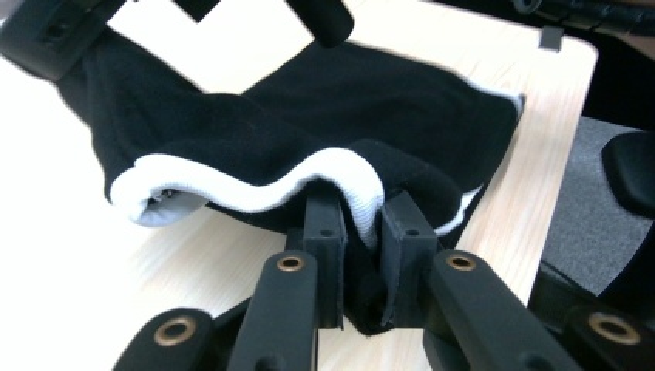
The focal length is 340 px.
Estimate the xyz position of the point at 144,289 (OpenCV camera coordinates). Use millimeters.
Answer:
(-109, 62, 199)

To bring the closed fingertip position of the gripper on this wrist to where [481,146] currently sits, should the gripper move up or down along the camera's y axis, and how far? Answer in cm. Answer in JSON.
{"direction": "up", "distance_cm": 3.8}

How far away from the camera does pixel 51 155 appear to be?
0.878 ft

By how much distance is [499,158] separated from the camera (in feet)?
0.817

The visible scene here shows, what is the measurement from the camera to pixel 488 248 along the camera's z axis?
0.212 m

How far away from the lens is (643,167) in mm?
259

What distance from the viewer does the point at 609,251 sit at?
91.1cm

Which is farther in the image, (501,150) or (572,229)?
(572,229)

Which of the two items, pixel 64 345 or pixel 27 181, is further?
pixel 27 181

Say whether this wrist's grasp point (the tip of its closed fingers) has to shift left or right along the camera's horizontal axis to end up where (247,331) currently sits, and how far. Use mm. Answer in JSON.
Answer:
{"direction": "left", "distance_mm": 22}

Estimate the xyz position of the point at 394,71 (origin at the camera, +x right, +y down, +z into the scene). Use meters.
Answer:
(0.063, -0.107, 0.314)

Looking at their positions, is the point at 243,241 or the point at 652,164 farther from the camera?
the point at 652,164

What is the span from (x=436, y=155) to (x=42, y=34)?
22.9 centimetres

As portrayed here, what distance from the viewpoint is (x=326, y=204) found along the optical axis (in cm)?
9.0

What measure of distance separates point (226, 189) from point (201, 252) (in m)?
0.137

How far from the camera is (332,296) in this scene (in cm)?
7.9

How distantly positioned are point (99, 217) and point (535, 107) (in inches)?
14.12

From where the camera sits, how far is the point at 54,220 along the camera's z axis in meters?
0.230

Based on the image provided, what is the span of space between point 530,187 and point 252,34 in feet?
1.038

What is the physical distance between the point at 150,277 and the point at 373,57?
10.69 inches

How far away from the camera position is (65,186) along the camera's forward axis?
0.248 metres

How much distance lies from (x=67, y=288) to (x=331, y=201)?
200 mm

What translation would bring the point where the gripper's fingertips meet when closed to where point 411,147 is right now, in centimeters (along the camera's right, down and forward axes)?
(5.5, -3.7, 14.6)

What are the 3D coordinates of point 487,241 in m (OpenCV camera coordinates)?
(0.103, 0.036, 0.215)

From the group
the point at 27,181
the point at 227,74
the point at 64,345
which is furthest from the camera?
the point at 227,74

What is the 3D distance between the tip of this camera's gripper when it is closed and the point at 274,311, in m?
0.062

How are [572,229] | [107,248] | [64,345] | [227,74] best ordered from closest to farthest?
[64,345], [107,248], [227,74], [572,229]
